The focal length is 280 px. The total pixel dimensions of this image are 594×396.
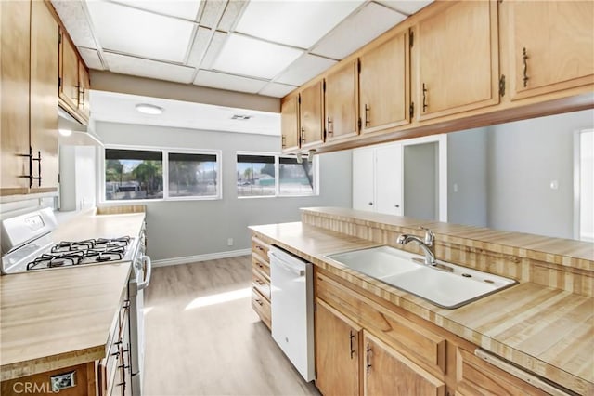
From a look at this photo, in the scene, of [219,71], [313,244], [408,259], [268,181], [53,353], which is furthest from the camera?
[268,181]

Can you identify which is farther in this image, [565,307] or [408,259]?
[408,259]

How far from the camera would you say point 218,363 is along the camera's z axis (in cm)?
211

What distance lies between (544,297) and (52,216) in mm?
3012

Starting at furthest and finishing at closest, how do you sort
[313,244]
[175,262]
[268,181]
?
[268,181] > [175,262] > [313,244]

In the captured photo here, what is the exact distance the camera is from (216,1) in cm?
152

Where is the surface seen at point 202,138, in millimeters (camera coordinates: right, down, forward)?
(-1657, -1053, 4855)

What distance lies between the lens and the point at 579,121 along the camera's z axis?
4.10 metres

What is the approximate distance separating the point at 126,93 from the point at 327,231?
221 cm

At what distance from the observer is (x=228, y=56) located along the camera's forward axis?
2150 mm

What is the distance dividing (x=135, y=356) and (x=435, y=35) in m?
2.45

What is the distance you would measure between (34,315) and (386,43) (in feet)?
7.40

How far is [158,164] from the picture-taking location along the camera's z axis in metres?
4.66

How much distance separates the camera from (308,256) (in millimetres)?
1752

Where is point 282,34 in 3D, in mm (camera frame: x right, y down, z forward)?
(-96, -1089, 1847)

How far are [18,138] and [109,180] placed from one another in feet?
12.1

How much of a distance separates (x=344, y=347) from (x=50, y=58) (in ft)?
7.29

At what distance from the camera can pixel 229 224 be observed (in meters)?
5.09

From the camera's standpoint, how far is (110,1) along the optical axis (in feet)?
4.90

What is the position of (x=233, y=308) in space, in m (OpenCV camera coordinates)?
(-0.70, 1.21, 3.03)

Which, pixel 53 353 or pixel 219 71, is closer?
pixel 53 353

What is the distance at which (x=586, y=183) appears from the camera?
4.03m

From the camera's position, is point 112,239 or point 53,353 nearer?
point 53,353
